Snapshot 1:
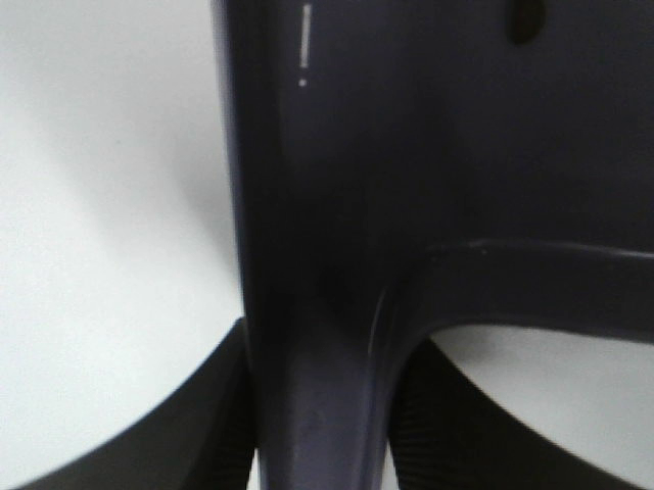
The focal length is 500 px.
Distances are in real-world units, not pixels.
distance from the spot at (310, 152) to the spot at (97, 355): 105 mm
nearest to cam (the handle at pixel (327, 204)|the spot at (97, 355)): The handle at pixel (327, 204)
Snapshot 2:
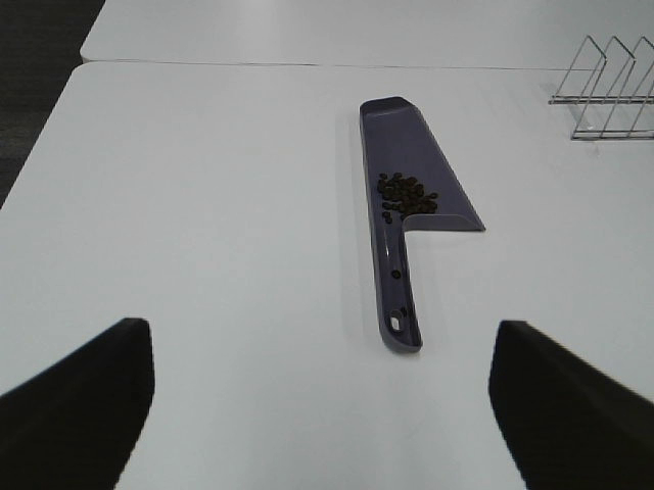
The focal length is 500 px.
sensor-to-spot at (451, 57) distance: 710 mm
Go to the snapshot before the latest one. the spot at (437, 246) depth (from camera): 132 mm
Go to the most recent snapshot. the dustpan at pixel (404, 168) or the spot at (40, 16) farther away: The spot at (40, 16)
